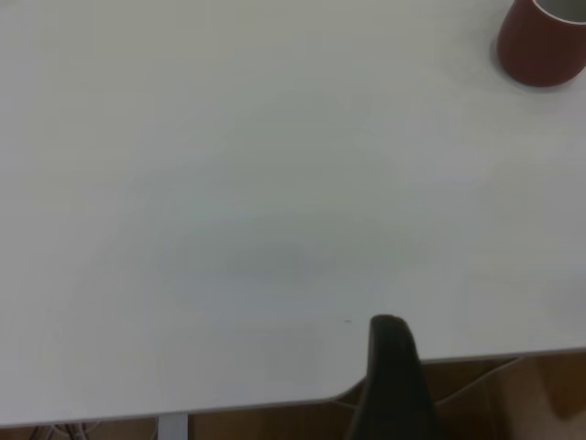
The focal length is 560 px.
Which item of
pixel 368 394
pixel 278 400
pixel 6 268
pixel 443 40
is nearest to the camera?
pixel 368 394

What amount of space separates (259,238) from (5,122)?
0.28m

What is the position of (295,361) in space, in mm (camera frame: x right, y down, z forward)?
(-3, 109, 453)

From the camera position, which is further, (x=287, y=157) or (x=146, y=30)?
(x=146, y=30)

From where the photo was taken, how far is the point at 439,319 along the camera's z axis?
0.47 metres

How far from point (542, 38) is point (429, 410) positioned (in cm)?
47.6

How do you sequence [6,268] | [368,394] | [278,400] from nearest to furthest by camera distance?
[368,394] → [278,400] → [6,268]

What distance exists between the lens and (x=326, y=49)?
1.889 ft

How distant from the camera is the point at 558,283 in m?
0.48

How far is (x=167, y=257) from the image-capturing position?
48.9 cm

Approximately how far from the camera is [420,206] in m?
0.51

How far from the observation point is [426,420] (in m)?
0.09

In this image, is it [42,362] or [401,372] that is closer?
[401,372]

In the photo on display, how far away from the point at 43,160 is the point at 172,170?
0.12 m

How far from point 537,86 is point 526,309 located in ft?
0.73

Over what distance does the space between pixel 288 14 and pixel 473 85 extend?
0.20 meters

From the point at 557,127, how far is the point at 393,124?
0.15 meters

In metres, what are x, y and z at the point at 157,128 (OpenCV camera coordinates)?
(-0.136, -0.094, 0.540)

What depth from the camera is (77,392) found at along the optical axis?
0.45 meters

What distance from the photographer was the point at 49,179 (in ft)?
1.71

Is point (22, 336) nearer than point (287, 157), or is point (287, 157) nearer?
point (22, 336)

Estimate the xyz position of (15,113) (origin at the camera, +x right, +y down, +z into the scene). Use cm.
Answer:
(-27.5, -11.0, 54.9)

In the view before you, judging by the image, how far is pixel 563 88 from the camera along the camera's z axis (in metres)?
0.55
